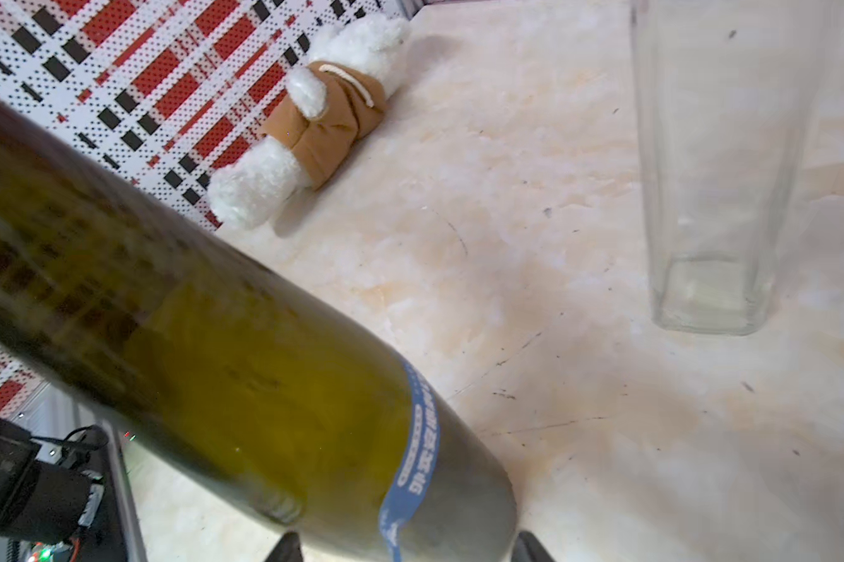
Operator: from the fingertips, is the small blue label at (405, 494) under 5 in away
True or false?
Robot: True.
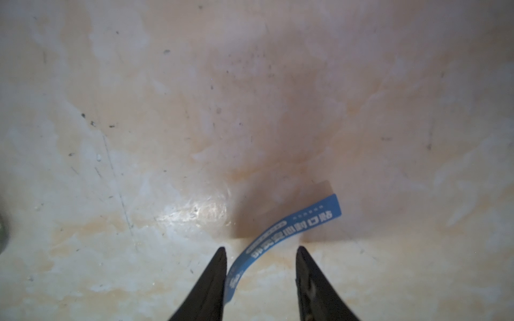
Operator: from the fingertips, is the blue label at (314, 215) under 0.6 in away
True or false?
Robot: False.
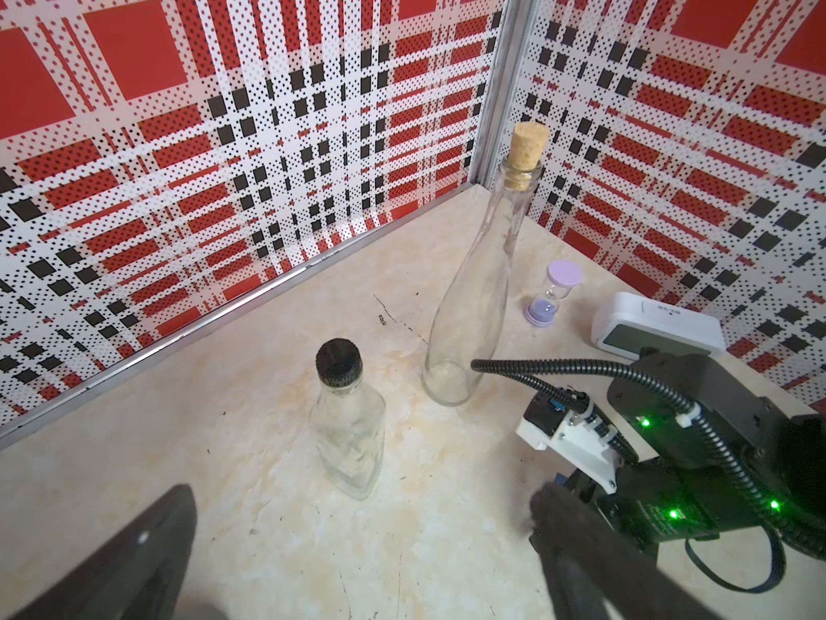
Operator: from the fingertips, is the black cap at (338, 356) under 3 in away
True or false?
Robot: False.
